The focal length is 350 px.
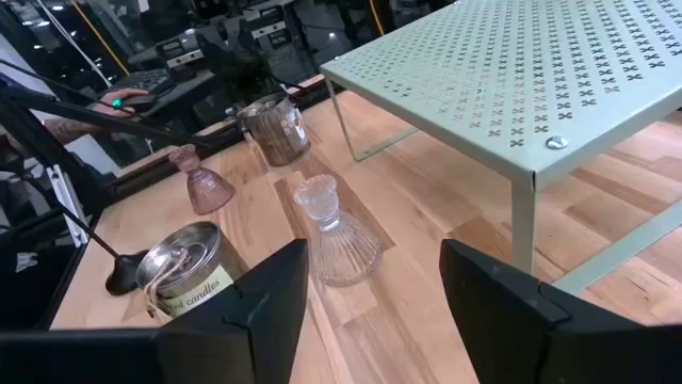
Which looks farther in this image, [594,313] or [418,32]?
[418,32]

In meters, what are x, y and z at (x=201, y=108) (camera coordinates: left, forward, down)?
(0.460, 1.094, -0.267)

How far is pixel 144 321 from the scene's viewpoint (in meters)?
0.379

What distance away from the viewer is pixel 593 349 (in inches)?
1.96

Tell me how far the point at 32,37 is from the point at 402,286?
2.947 meters

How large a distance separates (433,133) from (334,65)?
215mm

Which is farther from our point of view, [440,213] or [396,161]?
[396,161]

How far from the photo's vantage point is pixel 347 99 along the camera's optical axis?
68.9 centimetres

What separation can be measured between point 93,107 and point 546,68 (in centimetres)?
76.7

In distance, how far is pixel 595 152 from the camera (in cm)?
17.2

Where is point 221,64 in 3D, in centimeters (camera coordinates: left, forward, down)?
(17.5, 47.9, -17.8)

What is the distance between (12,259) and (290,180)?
546mm

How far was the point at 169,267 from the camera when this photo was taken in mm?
282

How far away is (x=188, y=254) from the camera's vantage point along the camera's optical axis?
0.959 ft

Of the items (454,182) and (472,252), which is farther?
(454,182)

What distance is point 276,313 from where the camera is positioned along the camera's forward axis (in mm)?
71

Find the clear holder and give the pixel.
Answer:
(336, 240)

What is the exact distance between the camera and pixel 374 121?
57.5cm
